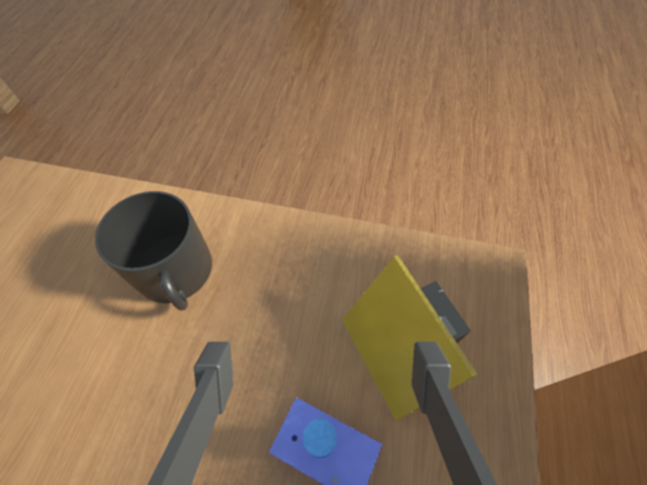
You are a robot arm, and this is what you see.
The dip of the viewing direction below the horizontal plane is 60 degrees.
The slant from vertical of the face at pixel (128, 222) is 0 degrees.
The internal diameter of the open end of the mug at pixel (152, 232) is 88 mm.
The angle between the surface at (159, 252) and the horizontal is 0 degrees.
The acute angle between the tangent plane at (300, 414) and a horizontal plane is 0 degrees.
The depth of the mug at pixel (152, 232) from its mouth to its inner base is 83 mm.
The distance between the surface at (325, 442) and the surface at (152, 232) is 307 mm.
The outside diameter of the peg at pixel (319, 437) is 26 mm.
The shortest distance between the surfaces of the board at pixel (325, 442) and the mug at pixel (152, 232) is 143 mm.
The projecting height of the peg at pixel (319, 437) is 66 mm.
